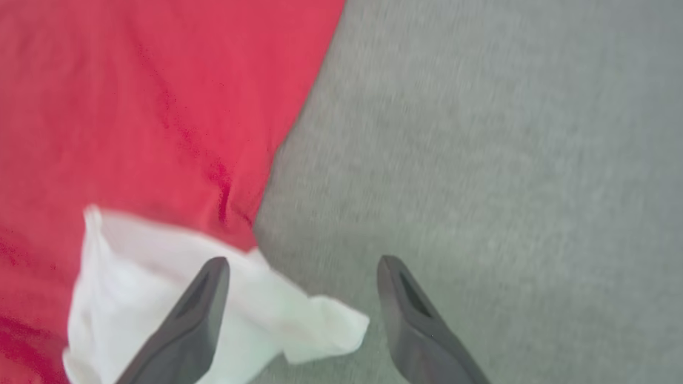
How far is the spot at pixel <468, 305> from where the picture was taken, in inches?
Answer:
6.1
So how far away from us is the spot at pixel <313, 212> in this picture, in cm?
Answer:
16.4
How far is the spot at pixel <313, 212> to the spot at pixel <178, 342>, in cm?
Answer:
9.8
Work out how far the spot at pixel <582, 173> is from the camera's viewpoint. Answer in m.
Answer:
0.170
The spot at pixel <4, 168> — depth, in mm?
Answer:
152
